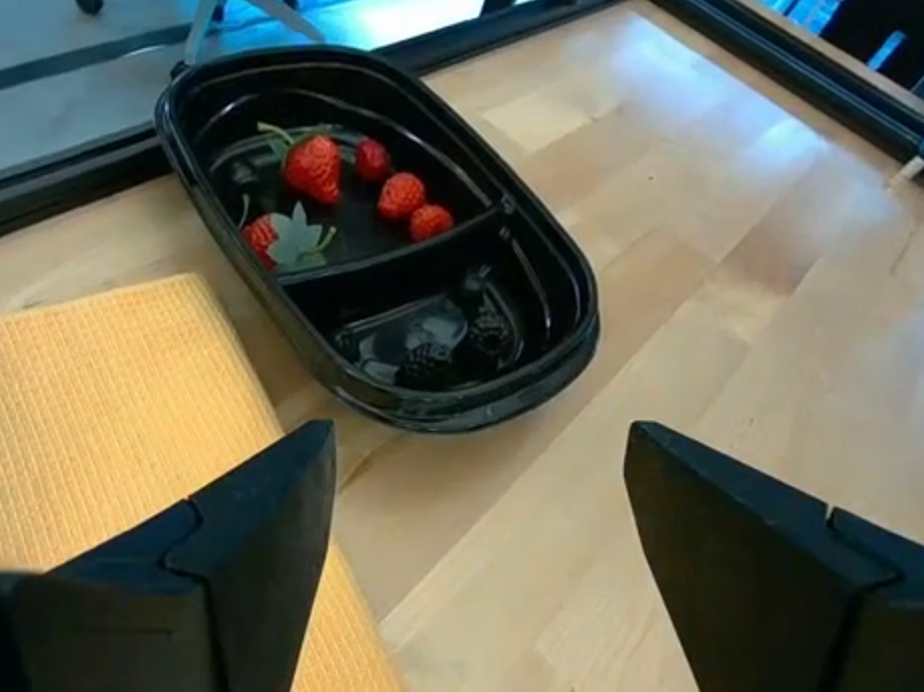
Q: Which has less clearance from the photo's top edge, the black tupperware or the strawberry at (399, 202)?
a) the strawberry b) the black tupperware
A: a) the strawberry
Q: After a quarter turn clockwise of the image, which of the strawberry at (399, 202) or the black tupperware lies closer to the left edge?
a) the strawberry b) the black tupperware
A: b) the black tupperware
Q: If you stood where the camera is, facing the same way, which way, right or left, would you turn your head to look straight at the yellow cloth at (87, 407)?
a) right b) left
A: b) left
Q: Dragging the yellow cloth at (87, 407) to the right in the image: away from the centre or toward the centre?
a) toward the centre b) away from the centre
A: a) toward the centre
